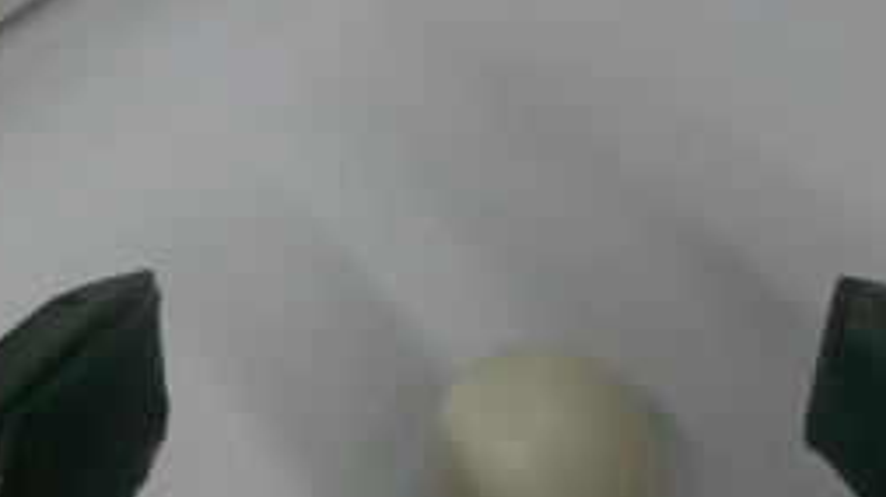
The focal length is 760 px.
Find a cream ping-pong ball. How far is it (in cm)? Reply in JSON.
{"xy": [541, 463], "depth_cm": 11.9}
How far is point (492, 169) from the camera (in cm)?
18.6
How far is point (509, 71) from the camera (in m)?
0.20
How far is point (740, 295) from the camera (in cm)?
16.5
